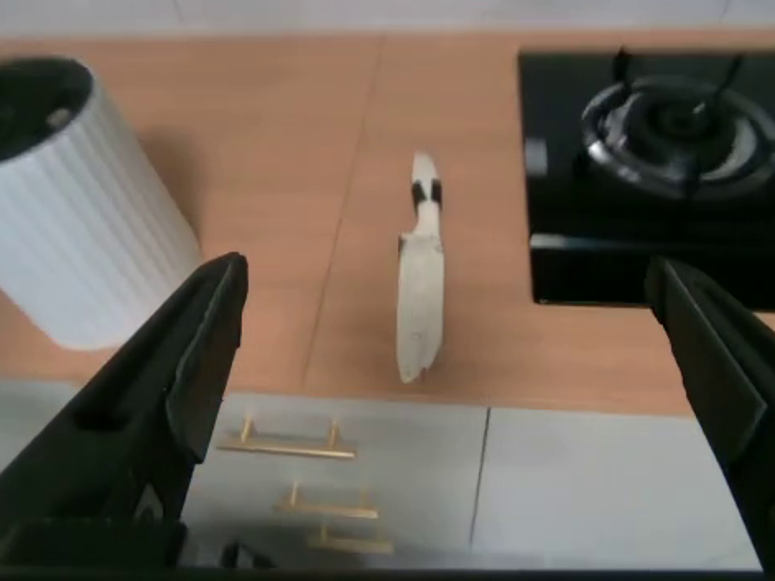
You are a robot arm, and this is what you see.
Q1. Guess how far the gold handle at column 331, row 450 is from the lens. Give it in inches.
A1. Approximately 21.6 inches

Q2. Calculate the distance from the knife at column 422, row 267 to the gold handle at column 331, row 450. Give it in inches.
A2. Approximately 8.4 inches

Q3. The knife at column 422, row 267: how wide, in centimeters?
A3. Approximately 3.9 centimeters

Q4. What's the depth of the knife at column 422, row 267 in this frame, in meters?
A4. Approximately 0.494 meters

